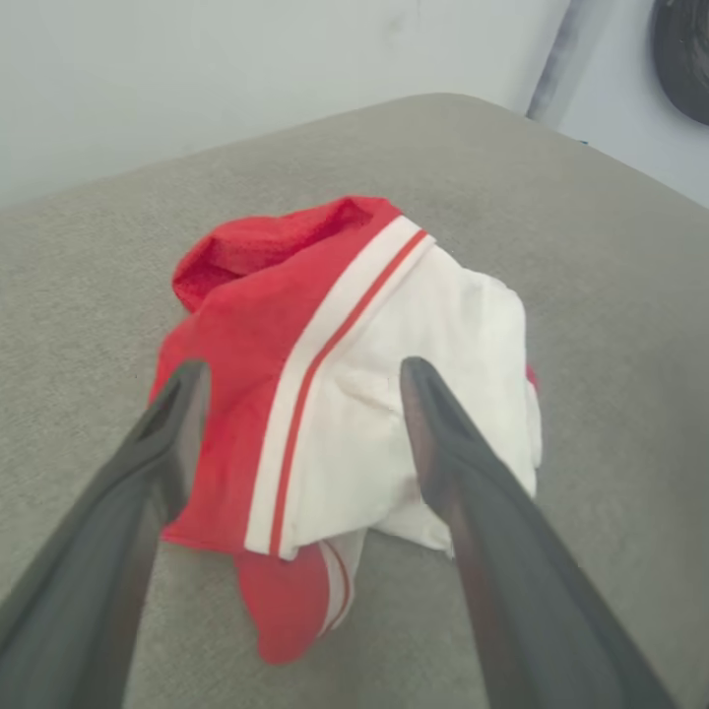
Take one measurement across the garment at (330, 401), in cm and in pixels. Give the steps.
Real span ≈ 17.6 cm
Opposite edges: (214, 230), (429, 547)
Apparent span = √((429 − 214)² + (547 − 230)²) = 383 px
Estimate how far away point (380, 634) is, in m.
0.195
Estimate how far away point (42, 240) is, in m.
0.338
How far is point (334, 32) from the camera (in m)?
0.668
